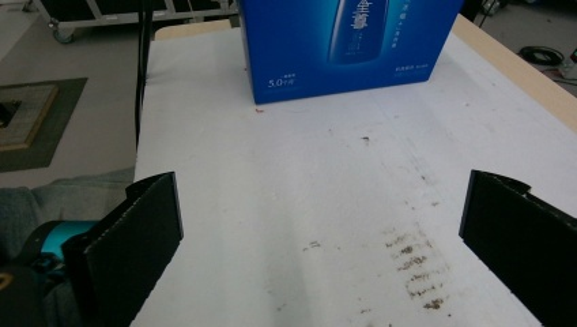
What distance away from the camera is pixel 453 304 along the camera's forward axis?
0.755 feet

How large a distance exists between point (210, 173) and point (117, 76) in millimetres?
1557

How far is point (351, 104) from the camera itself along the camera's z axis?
0.383 meters

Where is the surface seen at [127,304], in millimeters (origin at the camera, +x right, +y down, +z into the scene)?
(-37, 33, 68)

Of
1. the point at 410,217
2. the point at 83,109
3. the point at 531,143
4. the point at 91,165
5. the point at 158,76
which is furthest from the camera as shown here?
the point at 83,109

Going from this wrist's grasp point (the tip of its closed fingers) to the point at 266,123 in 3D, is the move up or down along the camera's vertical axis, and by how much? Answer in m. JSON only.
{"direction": "up", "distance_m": 0.055}

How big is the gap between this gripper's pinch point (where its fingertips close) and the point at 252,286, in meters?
0.164

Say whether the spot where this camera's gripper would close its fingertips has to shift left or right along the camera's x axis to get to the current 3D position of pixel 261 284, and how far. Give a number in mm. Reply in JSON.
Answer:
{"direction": "left", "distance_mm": 30}

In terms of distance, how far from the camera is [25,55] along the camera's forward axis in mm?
1697

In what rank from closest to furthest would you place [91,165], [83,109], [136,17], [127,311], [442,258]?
[127,311] → [442,258] → [91,165] → [83,109] → [136,17]

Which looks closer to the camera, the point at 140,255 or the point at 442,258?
the point at 140,255

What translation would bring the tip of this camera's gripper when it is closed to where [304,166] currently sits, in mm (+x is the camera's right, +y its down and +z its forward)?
(8, -2, 206)

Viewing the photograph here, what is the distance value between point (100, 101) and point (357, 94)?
4.772 ft

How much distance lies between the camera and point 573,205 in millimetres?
286

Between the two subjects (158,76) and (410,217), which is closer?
(410,217)

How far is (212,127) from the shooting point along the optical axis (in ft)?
1.177

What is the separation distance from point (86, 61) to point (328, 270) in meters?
1.940

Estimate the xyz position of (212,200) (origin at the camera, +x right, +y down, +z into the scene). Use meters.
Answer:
(-0.074, 0.038, 0.293)

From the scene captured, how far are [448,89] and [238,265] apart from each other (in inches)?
13.98

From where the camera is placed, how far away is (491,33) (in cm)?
186.1

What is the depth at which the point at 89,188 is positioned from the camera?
0.395 m

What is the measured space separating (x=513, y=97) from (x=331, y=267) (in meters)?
0.346

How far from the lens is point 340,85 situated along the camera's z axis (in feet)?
1.264

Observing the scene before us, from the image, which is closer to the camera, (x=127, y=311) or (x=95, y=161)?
(x=127, y=311)

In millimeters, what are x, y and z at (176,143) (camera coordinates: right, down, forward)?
(-130, -22, 342)

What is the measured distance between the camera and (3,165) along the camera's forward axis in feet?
3.858

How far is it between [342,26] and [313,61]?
50 millimetres
